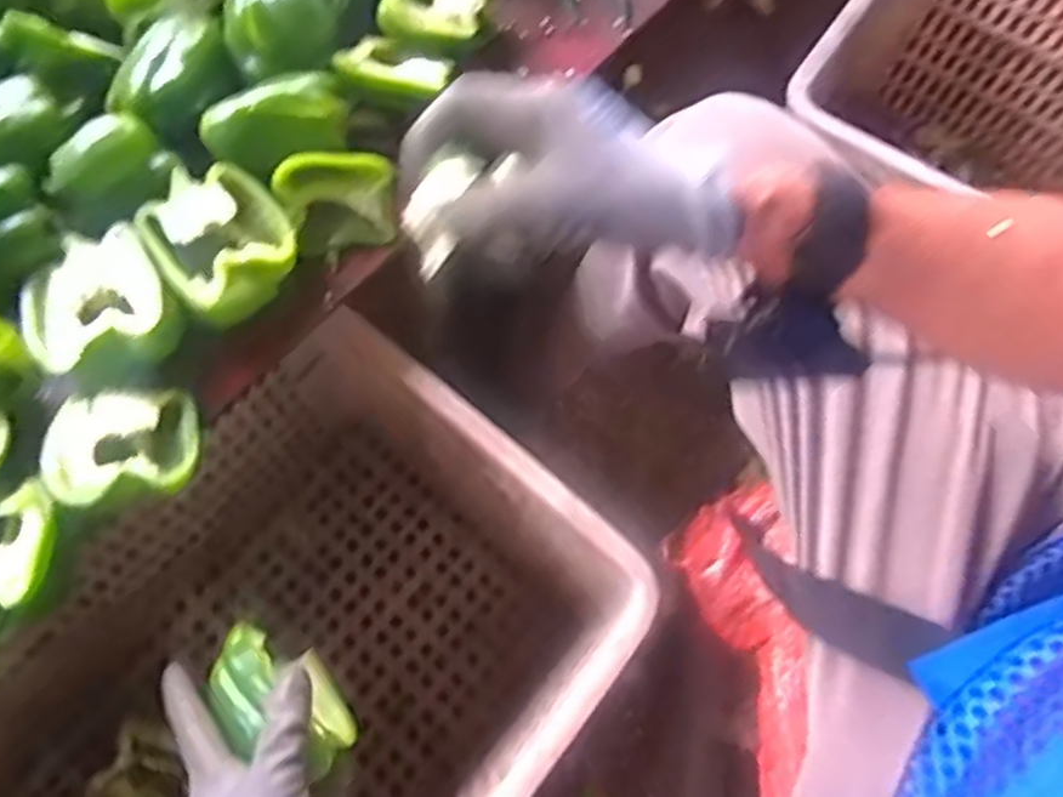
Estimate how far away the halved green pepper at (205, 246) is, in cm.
56.4
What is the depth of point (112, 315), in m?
0.512
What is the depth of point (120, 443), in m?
0.477
